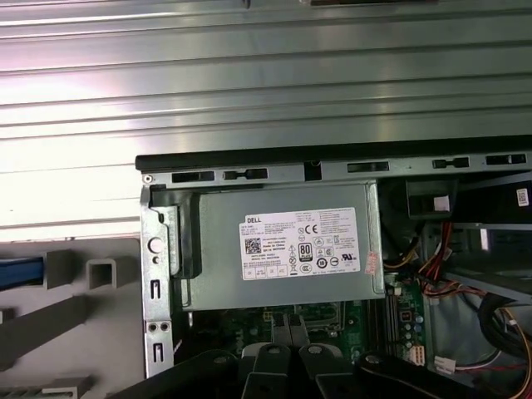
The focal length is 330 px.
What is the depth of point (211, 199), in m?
0.216
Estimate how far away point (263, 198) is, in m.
0.217
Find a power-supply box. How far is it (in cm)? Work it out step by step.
Pixel: (283, 248)
Edges: (201, 251), (375, 240)
Size in the image = √((375 - 201)² + (251 - 240)²) = 174 px
Physical size ≈ 11.5 cm
Distance from the camera = focal length × physical size / size in the image = 330 × 11.5 / 174 = 21.8 cm
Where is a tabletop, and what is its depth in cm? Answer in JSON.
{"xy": [266, 100], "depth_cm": 38.5}
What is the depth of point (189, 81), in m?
0.385
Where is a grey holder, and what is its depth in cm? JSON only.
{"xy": [82, 312], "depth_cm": 35.7}
